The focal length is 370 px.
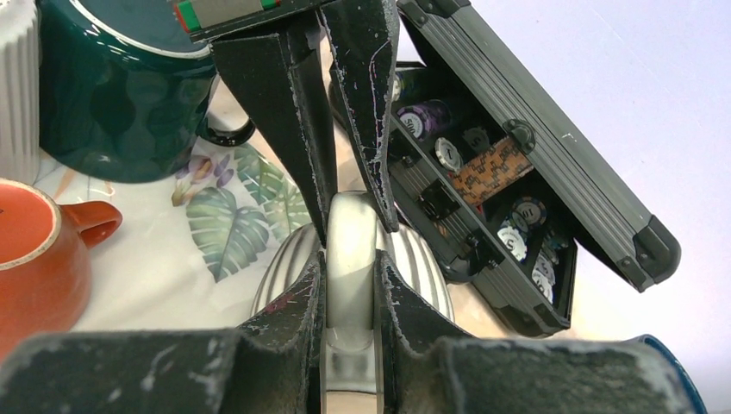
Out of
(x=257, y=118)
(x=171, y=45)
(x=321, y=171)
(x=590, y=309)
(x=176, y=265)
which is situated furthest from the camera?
(x=590, y=309)

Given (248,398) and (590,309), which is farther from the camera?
(590,309)

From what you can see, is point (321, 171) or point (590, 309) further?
point (590, 309)

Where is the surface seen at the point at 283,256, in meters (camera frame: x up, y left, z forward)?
(-0.021, 0.037, 0.165)

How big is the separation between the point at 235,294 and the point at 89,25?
0.489 feet

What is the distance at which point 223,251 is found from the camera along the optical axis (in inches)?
9.09

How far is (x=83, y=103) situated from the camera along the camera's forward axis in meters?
0.178

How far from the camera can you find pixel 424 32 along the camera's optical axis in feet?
1.074

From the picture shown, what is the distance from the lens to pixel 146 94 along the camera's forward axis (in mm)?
180

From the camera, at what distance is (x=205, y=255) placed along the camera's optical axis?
0.222 m

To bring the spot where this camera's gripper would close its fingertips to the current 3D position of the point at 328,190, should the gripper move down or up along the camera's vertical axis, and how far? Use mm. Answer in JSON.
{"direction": "up", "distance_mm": 28}

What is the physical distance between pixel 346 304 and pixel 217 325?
0.113 m

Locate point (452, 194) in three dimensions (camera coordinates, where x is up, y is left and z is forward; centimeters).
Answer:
(1.4, -8.0, 34.6)

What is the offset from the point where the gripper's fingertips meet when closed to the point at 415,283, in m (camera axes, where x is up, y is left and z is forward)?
(-0.011, -0.025, 0.009)

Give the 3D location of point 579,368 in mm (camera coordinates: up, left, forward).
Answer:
(-14, -19, 32)

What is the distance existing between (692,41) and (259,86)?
1.776 ft

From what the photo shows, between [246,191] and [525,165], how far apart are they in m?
0.234

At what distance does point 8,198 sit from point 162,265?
0.082 metres

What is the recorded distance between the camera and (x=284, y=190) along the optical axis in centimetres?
28.2

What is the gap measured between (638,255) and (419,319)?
0.302 m

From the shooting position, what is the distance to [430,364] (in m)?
0.042

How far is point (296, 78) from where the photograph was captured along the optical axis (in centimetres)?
12.2

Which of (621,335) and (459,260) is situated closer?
(459,260)

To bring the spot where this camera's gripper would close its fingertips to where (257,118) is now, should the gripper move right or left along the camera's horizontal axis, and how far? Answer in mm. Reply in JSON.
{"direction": "left", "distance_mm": 31}

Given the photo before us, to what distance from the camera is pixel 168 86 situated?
0.181 meters

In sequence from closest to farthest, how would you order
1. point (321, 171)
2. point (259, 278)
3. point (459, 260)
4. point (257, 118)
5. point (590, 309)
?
point (257, 118), point (321, 171), point (259, 278), point (459, 260), point (590, 309)

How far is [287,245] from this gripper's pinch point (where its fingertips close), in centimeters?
3.8
